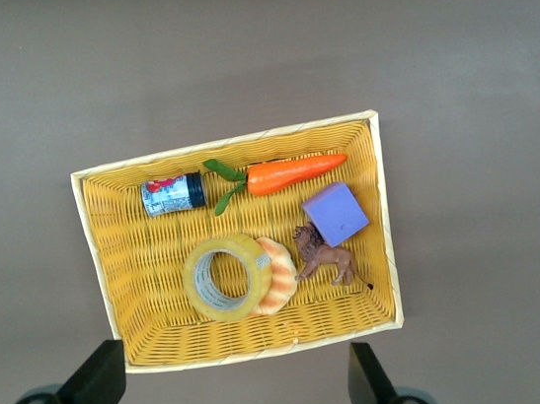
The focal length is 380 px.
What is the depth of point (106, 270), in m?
0.503
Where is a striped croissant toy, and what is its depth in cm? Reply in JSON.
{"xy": [283, 275], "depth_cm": 52.6}
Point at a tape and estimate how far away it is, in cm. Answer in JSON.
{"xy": [227, 312], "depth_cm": 49.8}
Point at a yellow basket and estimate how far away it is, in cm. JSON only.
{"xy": [224, 147], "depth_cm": 47.8}
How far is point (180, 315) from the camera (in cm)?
56.7
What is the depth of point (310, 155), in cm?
53.9
